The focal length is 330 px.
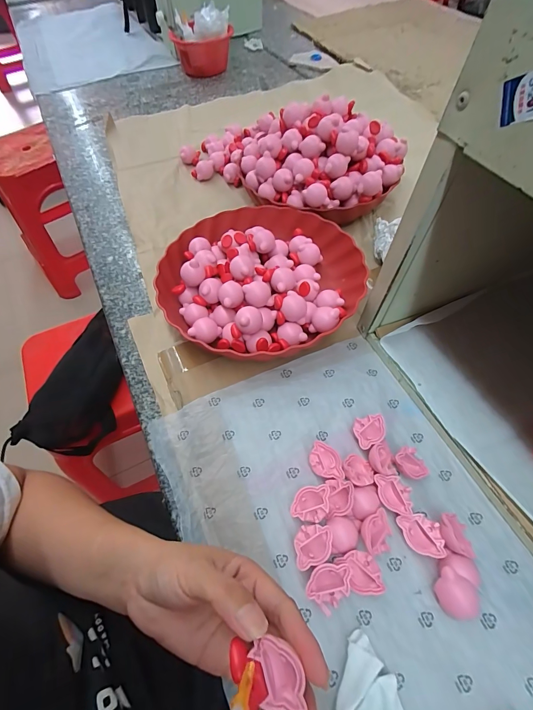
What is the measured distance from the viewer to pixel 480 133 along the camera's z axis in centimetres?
19.9

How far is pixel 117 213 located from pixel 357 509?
55.0 centimetres

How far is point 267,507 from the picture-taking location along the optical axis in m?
0.29

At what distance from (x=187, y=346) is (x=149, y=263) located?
0.502ft

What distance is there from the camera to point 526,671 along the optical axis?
23.9 cm

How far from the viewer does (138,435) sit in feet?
3.50

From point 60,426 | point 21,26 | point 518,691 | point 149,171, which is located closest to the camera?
point 518,691

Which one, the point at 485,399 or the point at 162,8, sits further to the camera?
the point at 162,8

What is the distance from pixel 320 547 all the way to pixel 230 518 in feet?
0.26

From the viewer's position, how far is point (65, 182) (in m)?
0.59

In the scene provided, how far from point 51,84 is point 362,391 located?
109.9 cm

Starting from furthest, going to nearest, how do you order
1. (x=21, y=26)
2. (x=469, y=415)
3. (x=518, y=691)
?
(x=21, y=26), (x=469, y=415), (x=518, y=691)

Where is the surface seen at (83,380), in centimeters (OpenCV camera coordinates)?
(-33.9, 4.9, 58.6)

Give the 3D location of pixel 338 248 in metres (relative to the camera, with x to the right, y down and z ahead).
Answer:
(0.091, -0.138, 0.443)

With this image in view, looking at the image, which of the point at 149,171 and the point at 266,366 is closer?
the point at 266,366

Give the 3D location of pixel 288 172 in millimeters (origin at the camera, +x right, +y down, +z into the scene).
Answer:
(28, -253, 467)

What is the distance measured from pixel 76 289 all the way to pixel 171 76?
3.217 feet

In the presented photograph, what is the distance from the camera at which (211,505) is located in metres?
0.29

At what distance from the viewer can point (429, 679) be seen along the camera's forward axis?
23.6 centimetres

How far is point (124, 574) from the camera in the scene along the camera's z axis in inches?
8.58

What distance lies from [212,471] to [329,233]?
33.5 cm

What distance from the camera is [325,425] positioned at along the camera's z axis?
33.3cm

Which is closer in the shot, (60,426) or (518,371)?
(518,371)
